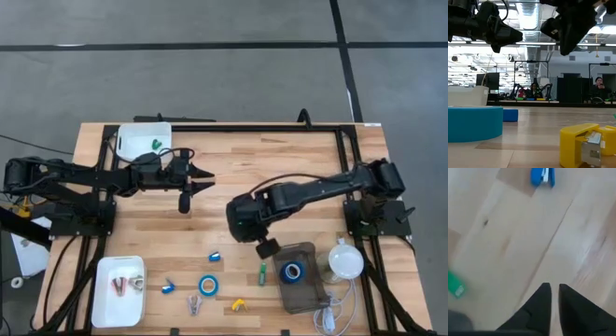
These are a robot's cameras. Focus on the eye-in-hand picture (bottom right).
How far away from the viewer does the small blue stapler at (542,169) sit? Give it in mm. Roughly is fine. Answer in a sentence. It's 209 millimeters away.
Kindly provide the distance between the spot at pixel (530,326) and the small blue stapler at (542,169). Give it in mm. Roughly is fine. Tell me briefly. Roughly 185 millimeters in a straight line.
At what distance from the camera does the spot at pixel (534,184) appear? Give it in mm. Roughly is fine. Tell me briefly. 222 millimeters, roughly.
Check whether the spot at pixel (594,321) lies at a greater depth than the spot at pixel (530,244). No.
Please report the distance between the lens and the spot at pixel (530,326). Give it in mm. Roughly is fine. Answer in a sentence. It's roughly 61 millimeters from the lens.
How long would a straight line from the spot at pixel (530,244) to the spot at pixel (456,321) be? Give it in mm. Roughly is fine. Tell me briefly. Roughly 125 millimeters in a straight line.
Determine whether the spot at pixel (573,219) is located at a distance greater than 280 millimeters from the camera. No.
